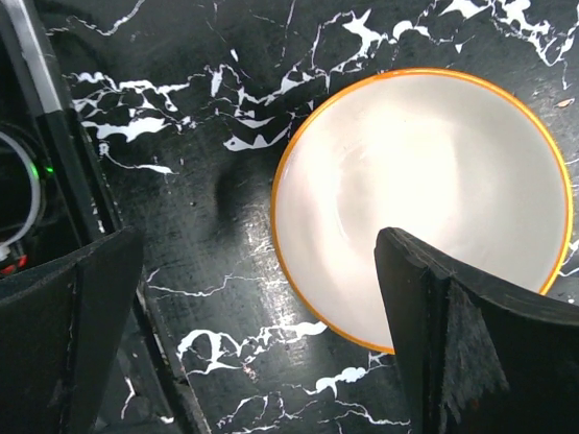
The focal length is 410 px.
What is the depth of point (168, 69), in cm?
21.1
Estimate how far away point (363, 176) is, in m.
0.204
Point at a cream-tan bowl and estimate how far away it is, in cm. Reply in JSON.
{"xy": [432, 152], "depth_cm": 19.3}
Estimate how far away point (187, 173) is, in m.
0.217
